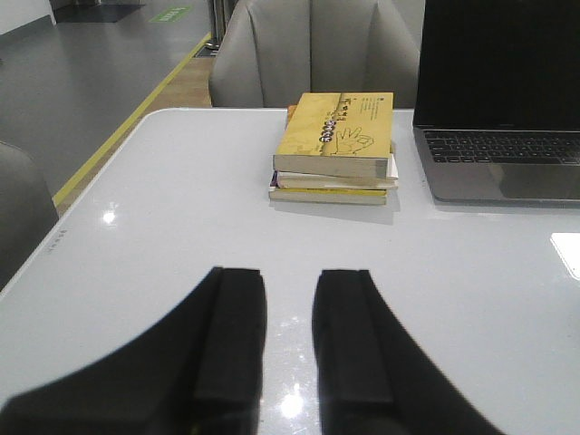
the point at 366,111 depth - 25.6 inches.
additional distance the point at 371,21 beyond the point at 550,14 - 14.3 inches.
camera range to the point at 28,301 - 17.8 inches.
Distance (the point at 173,362, the point at 550,14) - 29.8 inches.
depth reading for the point at 10,171 - 26.4 inches.
